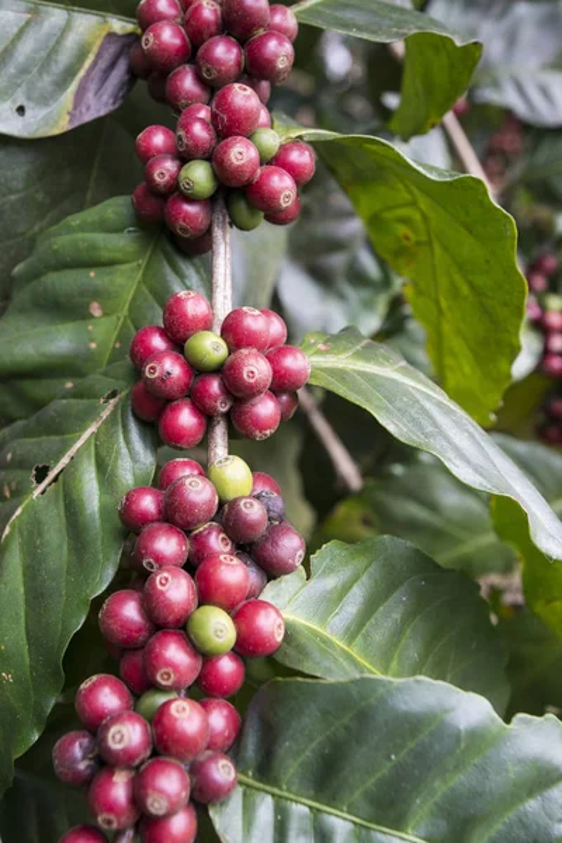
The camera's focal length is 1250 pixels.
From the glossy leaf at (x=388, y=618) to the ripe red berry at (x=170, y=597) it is 7.9 centimetres.
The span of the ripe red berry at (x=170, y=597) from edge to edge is 1.3 centimetres.
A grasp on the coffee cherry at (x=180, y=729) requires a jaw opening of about 1.3 centimetres.
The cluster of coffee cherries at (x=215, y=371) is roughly 4.4 centimetres across.
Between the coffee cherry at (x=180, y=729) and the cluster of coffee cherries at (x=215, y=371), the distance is 9.3 centimetres.
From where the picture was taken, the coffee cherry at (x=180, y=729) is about 26.4 centimetres away.
